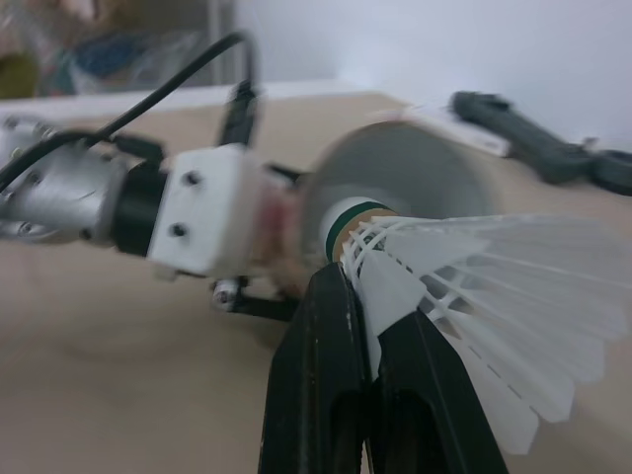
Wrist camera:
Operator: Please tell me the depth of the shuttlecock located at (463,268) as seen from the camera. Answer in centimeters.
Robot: 10.4
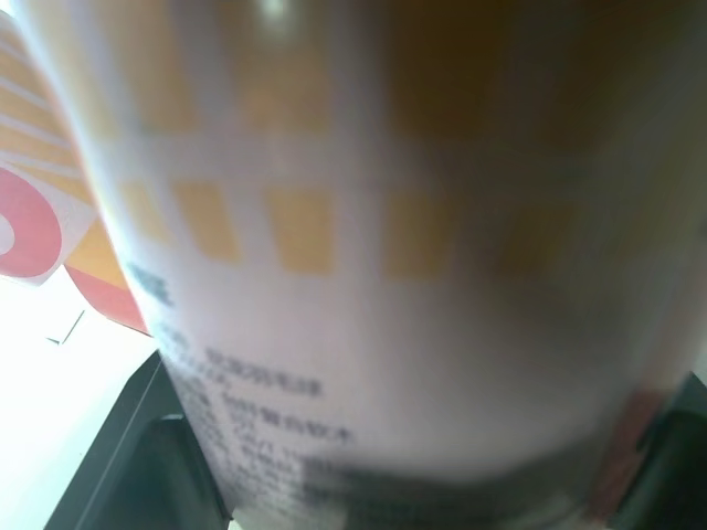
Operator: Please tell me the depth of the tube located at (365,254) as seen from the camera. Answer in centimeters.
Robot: 4.5
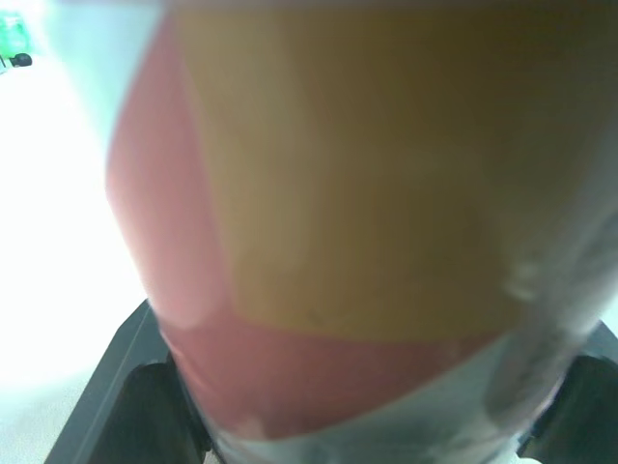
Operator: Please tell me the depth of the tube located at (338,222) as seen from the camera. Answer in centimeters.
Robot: 4.7
